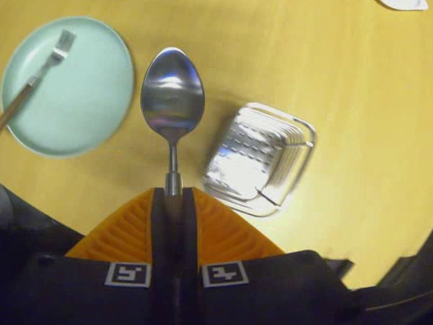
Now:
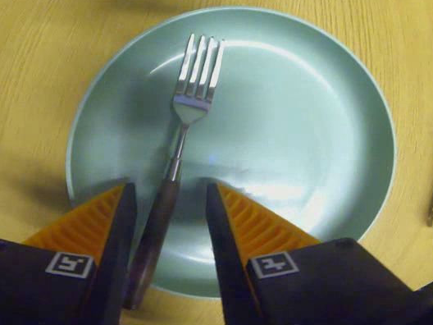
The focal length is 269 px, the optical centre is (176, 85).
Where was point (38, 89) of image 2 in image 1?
[5, 53]
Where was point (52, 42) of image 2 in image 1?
[15, 31]
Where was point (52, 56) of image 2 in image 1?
[14, 38]
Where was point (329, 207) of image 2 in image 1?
[101, 121]
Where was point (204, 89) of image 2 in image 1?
[60, 55]
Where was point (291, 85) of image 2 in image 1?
[98, 55]
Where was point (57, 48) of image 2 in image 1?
[16, 34]
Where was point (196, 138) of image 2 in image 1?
[53, 76]
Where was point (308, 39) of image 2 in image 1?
[109, 32]
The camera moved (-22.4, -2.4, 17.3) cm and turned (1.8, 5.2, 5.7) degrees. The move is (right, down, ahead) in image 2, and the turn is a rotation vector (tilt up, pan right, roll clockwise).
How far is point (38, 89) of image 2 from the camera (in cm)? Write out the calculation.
Match in image 1: (5, 53)
Lens distortion: too large to triangulate
Depth by eye ≈ 19.5 cm
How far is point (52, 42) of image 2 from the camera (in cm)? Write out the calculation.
Match in image 1: (15, 31)
Lens distortion: too large to triangulate
Depth by eye ≈ 20.8 cm
